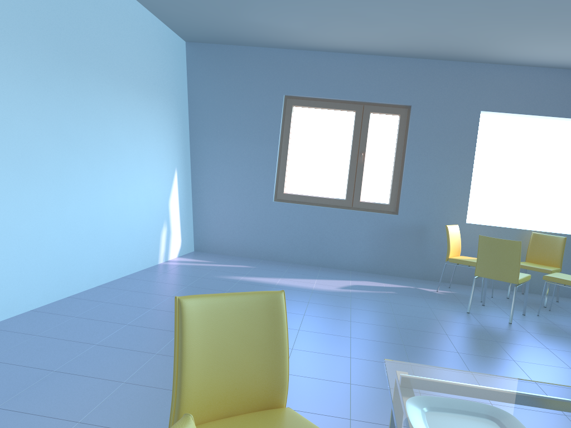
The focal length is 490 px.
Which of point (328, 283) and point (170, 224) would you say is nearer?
point (328, 283)

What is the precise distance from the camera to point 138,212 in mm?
4524

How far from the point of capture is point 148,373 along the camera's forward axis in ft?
8.01

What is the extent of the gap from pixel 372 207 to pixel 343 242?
20.9 inches

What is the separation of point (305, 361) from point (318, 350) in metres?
0.23

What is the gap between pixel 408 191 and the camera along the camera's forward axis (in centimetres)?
568

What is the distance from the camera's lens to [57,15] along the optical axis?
3.31m

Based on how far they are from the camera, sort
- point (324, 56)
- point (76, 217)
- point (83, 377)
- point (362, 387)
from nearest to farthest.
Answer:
1. point (83, 377)
2. point (362, 387)
3. point (76, 217)
4. point (324, 56)

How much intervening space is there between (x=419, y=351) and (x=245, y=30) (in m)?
3.68

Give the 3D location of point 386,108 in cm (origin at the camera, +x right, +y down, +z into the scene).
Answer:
(116, -122, 571)

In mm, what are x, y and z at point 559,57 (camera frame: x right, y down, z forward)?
(2747, -1577, 4967)

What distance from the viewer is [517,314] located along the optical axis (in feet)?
14.8

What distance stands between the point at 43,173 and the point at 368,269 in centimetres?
375

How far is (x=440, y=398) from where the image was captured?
41.0 inches

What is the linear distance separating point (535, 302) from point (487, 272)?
1.22 metres

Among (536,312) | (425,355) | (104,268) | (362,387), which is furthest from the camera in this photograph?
(536,312)

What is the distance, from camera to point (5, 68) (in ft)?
9.18

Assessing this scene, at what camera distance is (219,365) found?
1.33 metres

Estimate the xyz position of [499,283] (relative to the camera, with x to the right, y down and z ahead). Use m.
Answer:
(2.43, 0.79, 5.62)

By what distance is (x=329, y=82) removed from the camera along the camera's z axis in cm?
572

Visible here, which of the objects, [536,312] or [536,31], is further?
[536,312]

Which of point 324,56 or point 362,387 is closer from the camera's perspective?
point 362,387

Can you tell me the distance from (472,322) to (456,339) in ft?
1.90
